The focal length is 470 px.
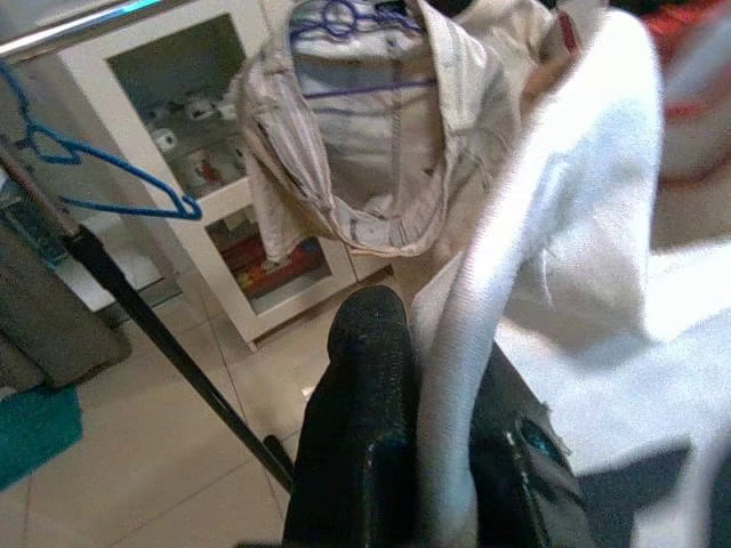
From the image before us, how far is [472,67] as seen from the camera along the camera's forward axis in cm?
50.8

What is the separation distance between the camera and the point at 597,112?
71 millimetres

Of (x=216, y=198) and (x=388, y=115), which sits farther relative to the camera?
(x=216, y=198)

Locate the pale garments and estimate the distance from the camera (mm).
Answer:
(377, 147), 647 mm

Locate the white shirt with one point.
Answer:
(547,285)

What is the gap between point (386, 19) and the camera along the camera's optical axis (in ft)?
1.691

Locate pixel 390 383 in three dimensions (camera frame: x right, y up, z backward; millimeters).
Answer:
(3, -15, -65)

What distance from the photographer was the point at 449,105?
1.653 ft

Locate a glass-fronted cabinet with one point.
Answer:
[194,127]

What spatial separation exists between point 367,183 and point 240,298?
623 mm

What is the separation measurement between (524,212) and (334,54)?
549 mm

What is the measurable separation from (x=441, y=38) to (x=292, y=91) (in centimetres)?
17.5

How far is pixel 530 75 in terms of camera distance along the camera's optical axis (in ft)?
1.917

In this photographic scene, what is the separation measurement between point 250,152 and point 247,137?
3.6 cm

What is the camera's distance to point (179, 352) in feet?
2.016

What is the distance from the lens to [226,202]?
1017 mm

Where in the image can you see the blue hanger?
[103,171]

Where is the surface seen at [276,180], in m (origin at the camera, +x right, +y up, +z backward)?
(-0.142, 0.151, -0.707)

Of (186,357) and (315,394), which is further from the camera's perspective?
(186,357)

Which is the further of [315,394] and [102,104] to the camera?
[102,104]

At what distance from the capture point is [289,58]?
51.2cm
